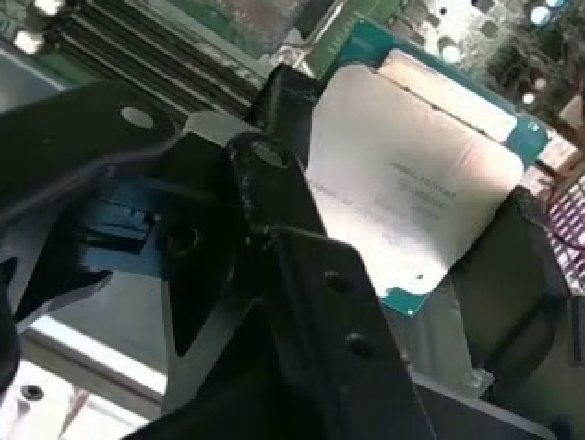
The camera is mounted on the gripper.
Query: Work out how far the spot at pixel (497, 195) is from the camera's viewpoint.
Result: roughly 0.14 m
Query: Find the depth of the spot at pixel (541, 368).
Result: roughly 0.11 m
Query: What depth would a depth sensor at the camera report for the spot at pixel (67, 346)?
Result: roughly 0.22 m
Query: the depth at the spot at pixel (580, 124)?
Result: roughly 0.32 m
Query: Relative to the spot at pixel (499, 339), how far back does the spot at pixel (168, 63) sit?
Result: roughly 0.20 m
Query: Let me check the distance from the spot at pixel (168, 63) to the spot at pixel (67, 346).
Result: roughly 0.15 m
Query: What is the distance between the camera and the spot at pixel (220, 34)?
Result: roughly 0.32 m
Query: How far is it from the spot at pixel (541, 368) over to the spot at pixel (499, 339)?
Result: roughly 0.02 m
